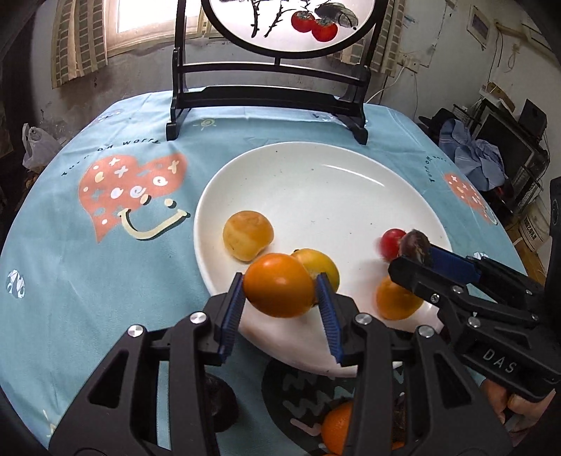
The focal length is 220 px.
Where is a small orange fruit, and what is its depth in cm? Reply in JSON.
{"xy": [277, 284], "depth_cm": 9.8}
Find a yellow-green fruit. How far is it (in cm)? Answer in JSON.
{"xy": [316, 262], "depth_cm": 14.0}
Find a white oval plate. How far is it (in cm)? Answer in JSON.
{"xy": [332, 200], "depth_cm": 24.0}
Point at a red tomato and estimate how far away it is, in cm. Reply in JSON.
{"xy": [392, 236], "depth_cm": 18.3}
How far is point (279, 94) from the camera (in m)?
0.350
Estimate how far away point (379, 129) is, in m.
0.434
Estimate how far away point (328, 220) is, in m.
0.219
